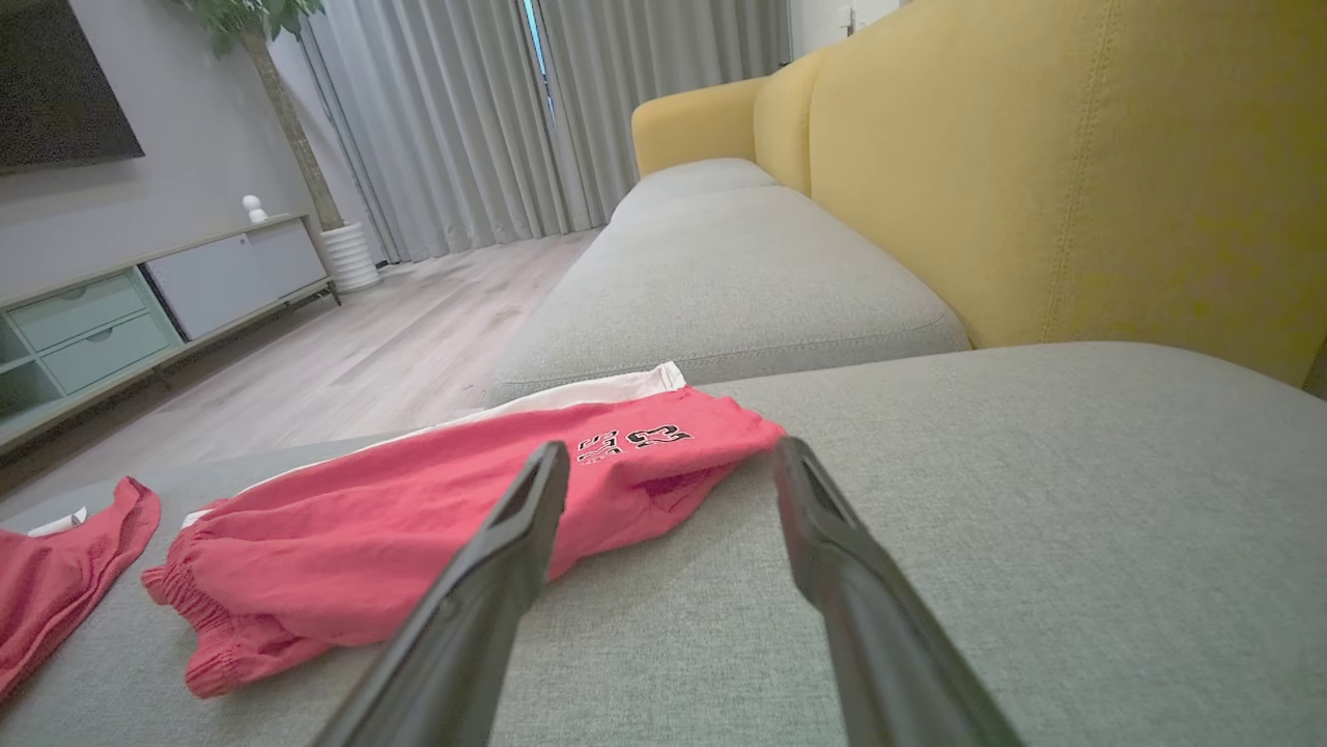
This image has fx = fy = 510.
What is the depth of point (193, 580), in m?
0.21
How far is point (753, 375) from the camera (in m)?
0.54
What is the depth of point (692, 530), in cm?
24.3
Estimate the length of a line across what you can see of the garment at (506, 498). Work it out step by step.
Physical span ≈ 28.6 cm
Edge pixels: (176, 609), (758, 415)
Span in pixels = √((758 − 176)² + (609 − 415)²) = 613 px
